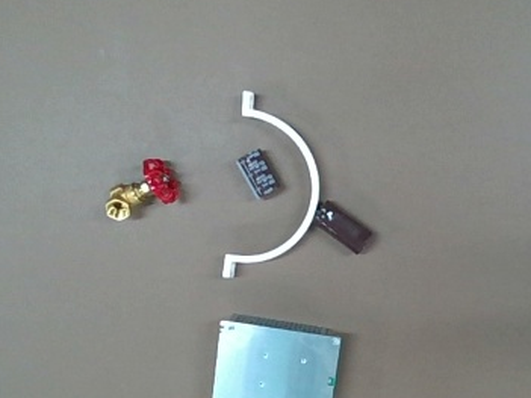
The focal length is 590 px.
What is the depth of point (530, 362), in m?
0.659
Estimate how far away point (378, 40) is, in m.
0.613
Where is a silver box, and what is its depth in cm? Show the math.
Location: (276, 370)
Opposite edges: (217, 359), (334, 376)
Apparent span = √((334 - 217)² + (376 - 359)²) = 118 px
Real span ≈ 12.7 cm
Depth = focal length · real span / apparent span = 590 · 12.7 / 118 = 63.5 cm
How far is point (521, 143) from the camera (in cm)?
62.3
